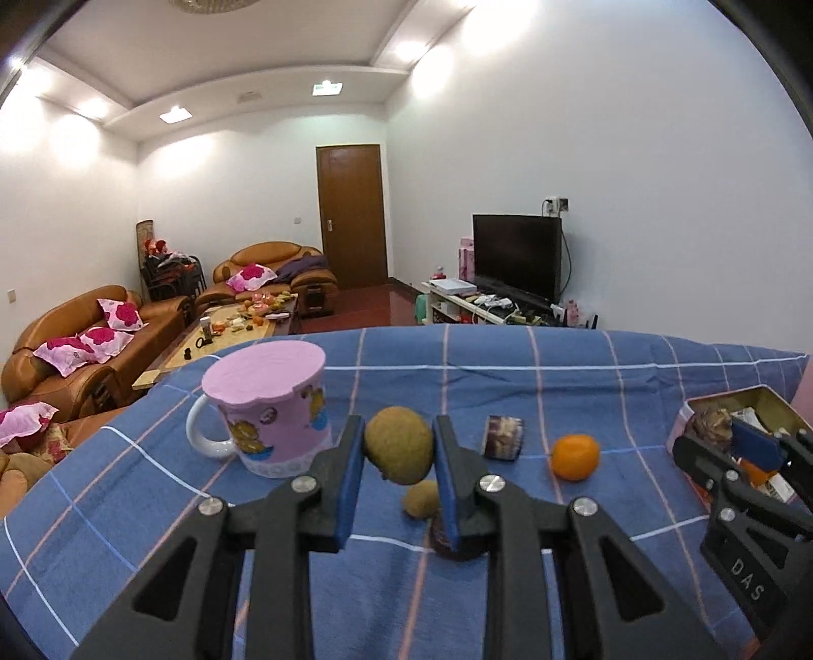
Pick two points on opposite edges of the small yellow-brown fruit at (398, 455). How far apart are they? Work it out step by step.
Actual span ≈ 2.8 cm
Endpoints: (398, 406), (398, 484)
Span in pixels = 484 - 406 = 78 px
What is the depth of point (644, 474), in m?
0.18
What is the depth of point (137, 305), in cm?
251.0
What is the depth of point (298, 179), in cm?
359.8
